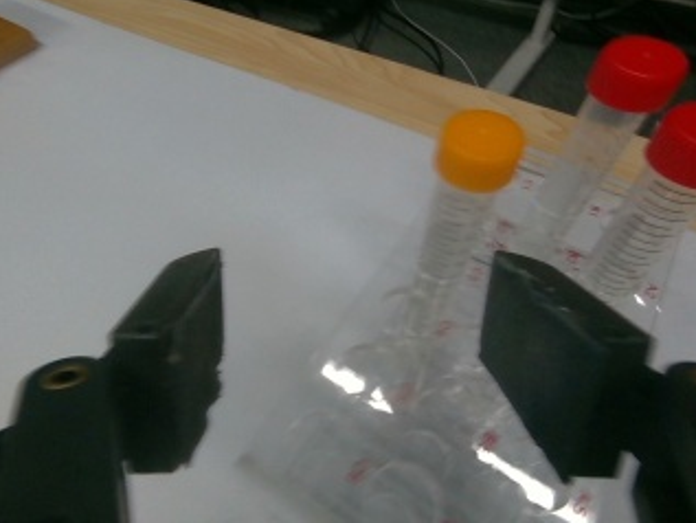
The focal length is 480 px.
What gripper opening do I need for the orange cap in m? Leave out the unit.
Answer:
0.019
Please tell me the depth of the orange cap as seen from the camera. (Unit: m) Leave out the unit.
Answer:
0.116
